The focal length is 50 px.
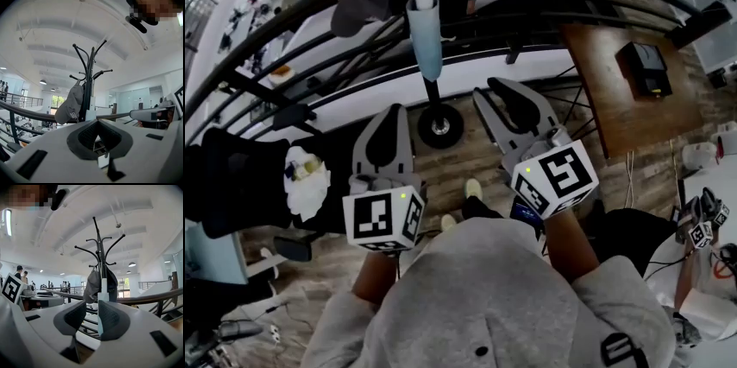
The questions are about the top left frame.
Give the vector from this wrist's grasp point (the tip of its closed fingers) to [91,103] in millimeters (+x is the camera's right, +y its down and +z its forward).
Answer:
(-22, 15, 202)

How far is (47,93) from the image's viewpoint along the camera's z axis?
507.5 cm

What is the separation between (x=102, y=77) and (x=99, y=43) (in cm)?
251.6

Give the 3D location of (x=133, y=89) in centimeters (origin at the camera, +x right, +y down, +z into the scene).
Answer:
(310.0, -12.6, 327.9)

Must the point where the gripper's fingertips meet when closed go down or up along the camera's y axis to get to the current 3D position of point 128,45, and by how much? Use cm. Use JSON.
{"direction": "up", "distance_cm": 208.7}

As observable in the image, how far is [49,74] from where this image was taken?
414.1 centimetres

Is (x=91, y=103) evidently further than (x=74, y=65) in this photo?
No

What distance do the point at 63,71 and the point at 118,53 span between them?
4.006 metres

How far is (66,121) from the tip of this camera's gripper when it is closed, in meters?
0.300

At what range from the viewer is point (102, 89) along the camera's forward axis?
3776 millimetres

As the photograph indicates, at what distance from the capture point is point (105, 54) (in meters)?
2.552

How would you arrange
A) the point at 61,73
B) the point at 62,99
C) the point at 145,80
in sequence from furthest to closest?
the point at 62,99 > the point at 61,73 > the point at 145,80

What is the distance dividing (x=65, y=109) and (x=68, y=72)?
15.012ft

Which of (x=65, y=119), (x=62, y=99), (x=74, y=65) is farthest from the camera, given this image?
(x=62, y=99)

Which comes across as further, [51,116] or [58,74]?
[58,74]

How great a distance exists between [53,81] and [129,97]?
730.3 cm

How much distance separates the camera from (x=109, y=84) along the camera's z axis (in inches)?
125.46

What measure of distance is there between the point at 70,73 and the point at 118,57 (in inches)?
145.39

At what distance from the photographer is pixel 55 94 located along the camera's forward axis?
213.17 inches

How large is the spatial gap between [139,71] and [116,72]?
4.324 ft

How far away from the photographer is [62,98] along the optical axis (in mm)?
5630

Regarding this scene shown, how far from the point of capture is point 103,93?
388.1 cm

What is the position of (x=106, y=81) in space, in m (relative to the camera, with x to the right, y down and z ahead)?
(0.994, -0.695, 3.520)

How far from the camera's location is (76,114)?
0.902 ft

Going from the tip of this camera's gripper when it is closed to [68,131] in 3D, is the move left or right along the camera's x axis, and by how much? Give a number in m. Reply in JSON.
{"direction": "left", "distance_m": 0.052}

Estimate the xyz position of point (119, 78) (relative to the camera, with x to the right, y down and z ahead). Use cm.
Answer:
(145.3, -69.2, 255.0)

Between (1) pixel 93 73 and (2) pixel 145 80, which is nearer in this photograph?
(2) pixel 145 80
